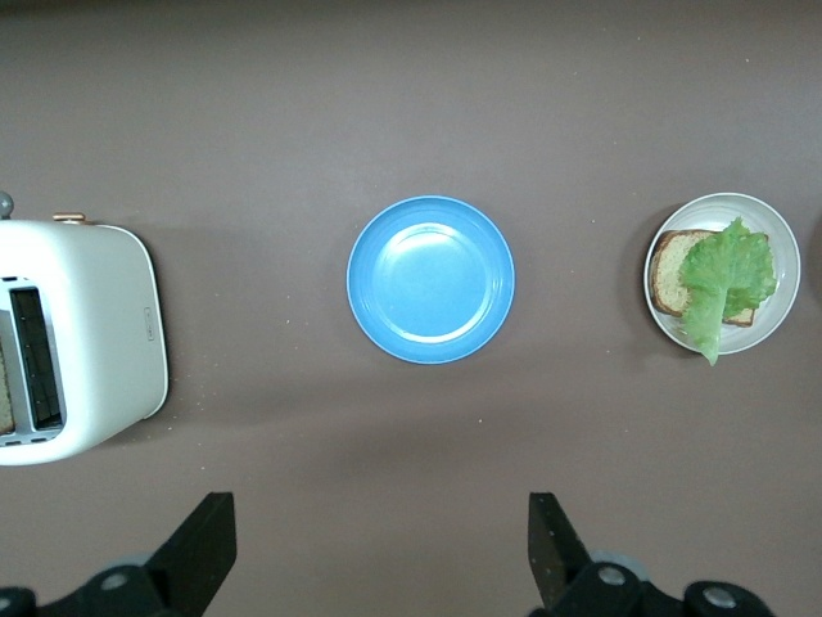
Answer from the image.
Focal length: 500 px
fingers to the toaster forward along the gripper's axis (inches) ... 11.1
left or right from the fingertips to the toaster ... left
